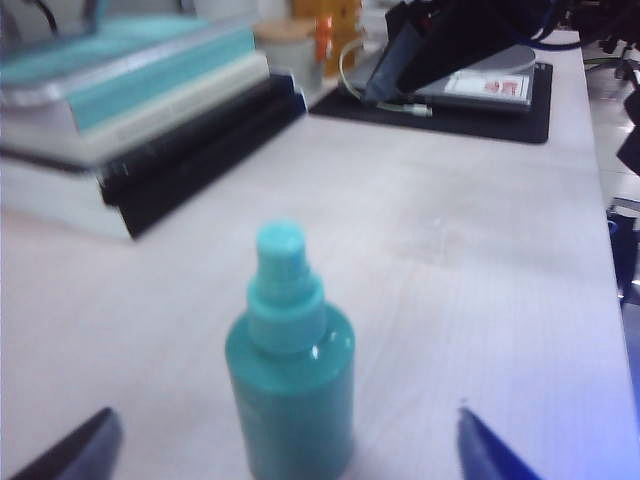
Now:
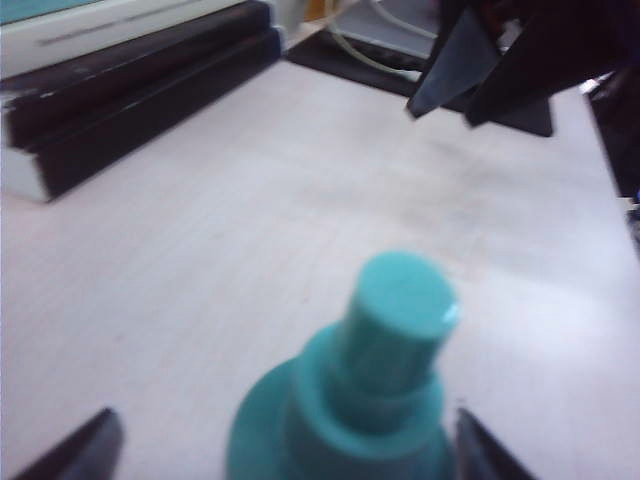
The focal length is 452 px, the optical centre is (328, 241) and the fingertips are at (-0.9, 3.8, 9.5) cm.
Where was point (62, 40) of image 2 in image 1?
[135, 134]
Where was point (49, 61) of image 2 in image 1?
[128, 149]
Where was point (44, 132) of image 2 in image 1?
[125, 195]
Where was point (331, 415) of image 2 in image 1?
[259, 302]
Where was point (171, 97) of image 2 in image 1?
[216, 158]
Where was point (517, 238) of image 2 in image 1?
[493, 230]
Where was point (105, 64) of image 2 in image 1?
[166, 144]
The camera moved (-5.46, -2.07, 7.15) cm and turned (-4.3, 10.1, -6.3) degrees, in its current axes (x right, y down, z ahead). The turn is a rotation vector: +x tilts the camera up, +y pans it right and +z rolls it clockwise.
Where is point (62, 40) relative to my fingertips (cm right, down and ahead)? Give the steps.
Match in image 1: (135, 134)
Lens distortion: small, but the point shifts too little to triangulate reliably
Depth ≈ 24.7 cm
Right of the camera ≈ -14.4 cm
Down from the camera ≈ -10.9 cm
From the fingertips = (right, down, depth) - fingertips = (-14.4, -10.9, 24.7) - (-0.9, 3.8, 9.5) = (-13.5, -14.7, 15.2) cm
Between the fingers? no
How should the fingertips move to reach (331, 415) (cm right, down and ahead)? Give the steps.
Match in image 1: (259, 302)
Lens distortion: small
With the camera's turn undone = (259, 302) rotated by (4.3, -10.1, 6.3) degrees = (170, 257)
Parallax in x = 170 - 331 = -161 px
Pixels from centre = 170 - 328 = -158 px
Depth = (focal length × move right - pixels from centre × move ahead) / parallax = (452 × (-5.46) - (-158) × 7.15) / (-161) = (-2467.92 - (-1129.7)) / (-161) = -1338.22 / (-161) = 8.3 cm
Right of the camera = (x - centre x) × depth / focal length = (331 - 328) × 8.3 / 452 = 0.1 cm
Down from the camera = (y - centre y) × depth / focal length = (415 - 241) × 8.3 / 452 = 3.2 cm
From the fingertips = (right, down, depth) - fingertips = (0.1, 3.2, 8.3) - (-0.9, 3.8, 9.5) = (1.0, -0.6, -1.2) cm
Between the fingers? maybe
